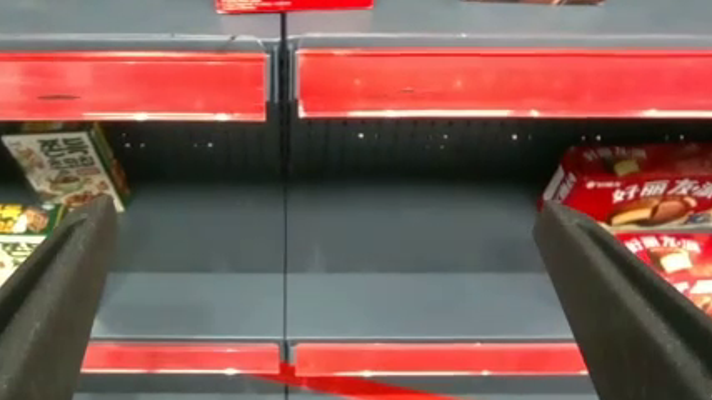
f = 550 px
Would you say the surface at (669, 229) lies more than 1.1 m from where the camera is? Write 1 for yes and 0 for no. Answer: 0
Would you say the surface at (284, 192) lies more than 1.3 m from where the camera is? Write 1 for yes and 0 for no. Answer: 0
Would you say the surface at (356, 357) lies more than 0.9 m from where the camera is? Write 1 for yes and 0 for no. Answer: 0
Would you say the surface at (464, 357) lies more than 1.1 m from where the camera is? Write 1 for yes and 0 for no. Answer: 0
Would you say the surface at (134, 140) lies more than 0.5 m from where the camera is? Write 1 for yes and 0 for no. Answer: 1
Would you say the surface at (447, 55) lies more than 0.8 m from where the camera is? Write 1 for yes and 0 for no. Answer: 0
